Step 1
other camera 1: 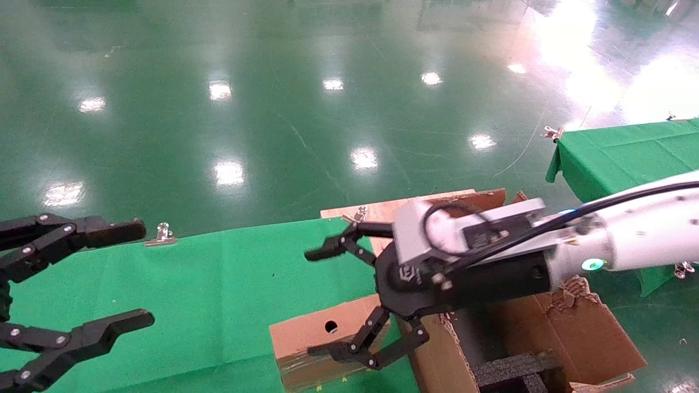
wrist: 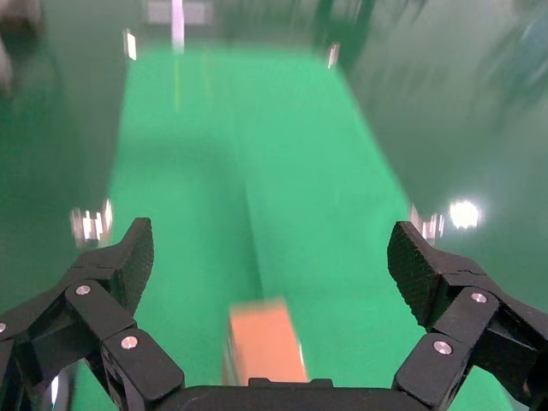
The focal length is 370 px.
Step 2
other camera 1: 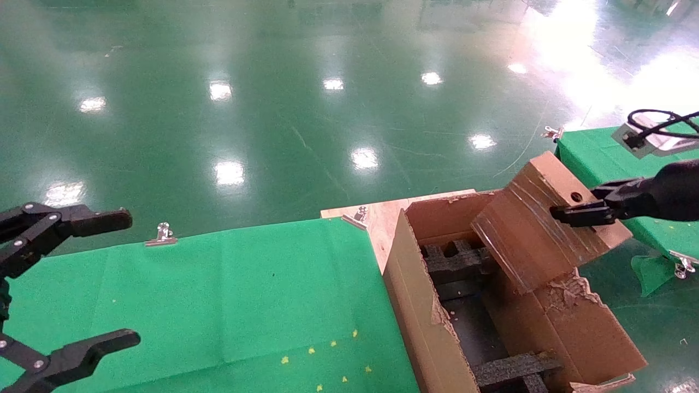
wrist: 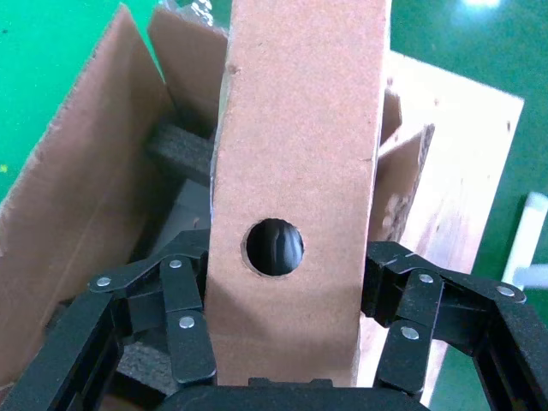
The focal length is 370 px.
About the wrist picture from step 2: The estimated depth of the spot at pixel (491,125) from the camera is fifty-seven centimetres.
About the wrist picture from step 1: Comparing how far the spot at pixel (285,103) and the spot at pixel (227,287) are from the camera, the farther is the spot at pixel (285,103).
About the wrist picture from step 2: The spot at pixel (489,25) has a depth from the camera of fifty-nine centimetres.
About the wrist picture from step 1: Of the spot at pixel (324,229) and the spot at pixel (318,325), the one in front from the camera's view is the spot at pixel (318,325).
